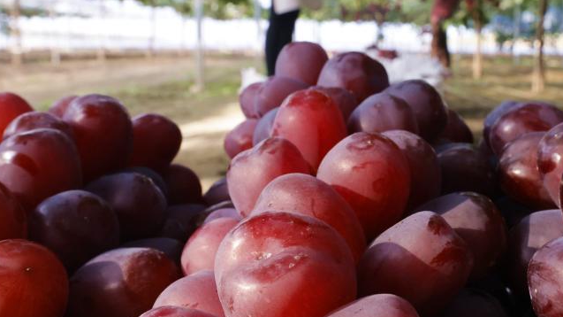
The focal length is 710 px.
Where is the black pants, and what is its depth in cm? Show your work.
Location: (278, 35)
Opposite edges: (267, 74), (286, 11)
Size in pixels = sqrt((286 - 267)^2 + (74 - 11)^2) = 66 px
Physical size ≈ 40.1 cm
Depth = focal length * physical size / size in pixels = 710 * 40.1 / 66 = 431.4 cm
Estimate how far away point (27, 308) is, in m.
1.410
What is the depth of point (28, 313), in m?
1.411
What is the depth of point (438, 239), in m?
1.415
